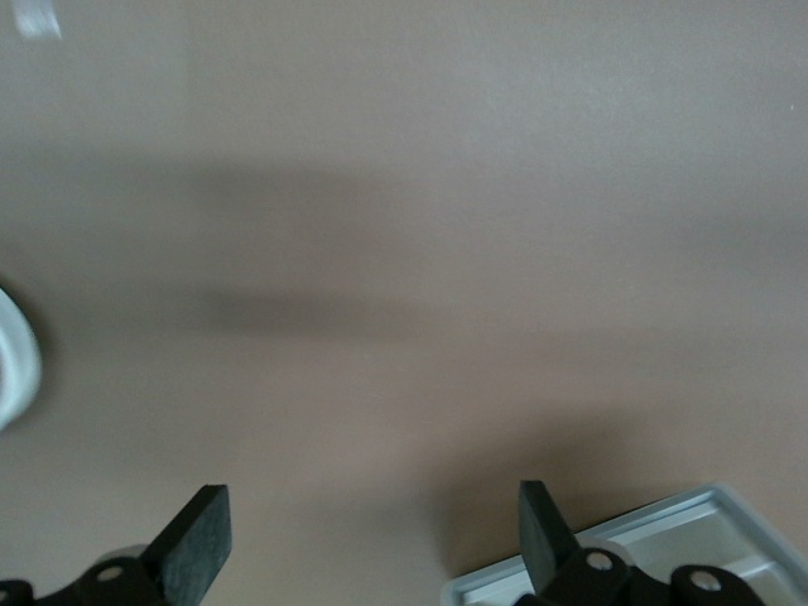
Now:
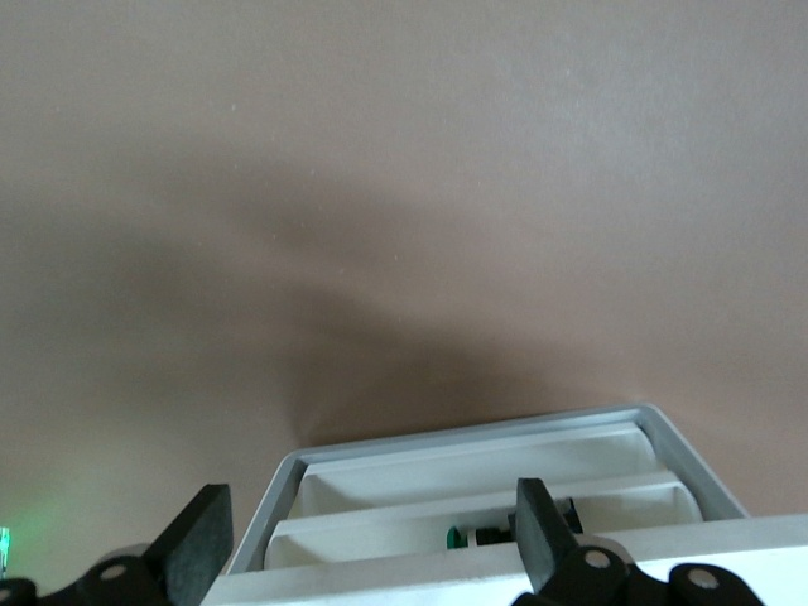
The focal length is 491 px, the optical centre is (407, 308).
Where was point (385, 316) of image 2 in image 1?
[506, 470]
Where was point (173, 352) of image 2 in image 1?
[338, 534]
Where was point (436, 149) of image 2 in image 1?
[528, 352]
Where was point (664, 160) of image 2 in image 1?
[698, 323]
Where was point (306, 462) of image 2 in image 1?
[462, 591]
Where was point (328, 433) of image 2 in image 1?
[472, 561]
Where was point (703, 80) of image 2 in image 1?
[716, 267]
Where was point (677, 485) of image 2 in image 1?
[768, 567]
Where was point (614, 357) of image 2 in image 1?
[684, 458]
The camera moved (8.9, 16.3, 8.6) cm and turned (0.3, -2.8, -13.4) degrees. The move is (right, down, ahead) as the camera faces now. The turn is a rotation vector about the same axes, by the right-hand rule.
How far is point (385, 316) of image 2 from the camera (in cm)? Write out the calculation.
In image 1: (506, 470)
Lens distortion: small
With the camera's turn undone = (506, 470) rotated by (-0.3, 2.8, 13.4) degrees = (490, 496)
Disparity in y = 496 − 316 = 180 px
Pixels from centre = 496 − 308 = 188 px
Depth = (focal length × move down − pixels from centre × move ahead) / disparity = (491 × 16.3 − 188 × 8.6) / 180 = (8003.3 − 1616.8) / 180 = 6386.5 / 180 = 35.5 cm
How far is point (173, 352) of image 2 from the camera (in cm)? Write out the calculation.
In image 1: (338, 534)
Lens distortion: small
With the camera's turn undone = (338, 534) rotated by (-0.3, 2.8, 13.4) degrees = (312, 516)
Disparity in y = 516 − 352 = 164 px
Pixels from centre = 516 − 308 = 208 px
Depth = (focal length × move down − pixels from centre × move ahead) / disparity = (491 × 16.3 − 208 × 8.6) / 164 = (8003.3 − 1788.8) / 164 = 6214.5 / 164 = 37.9 cm
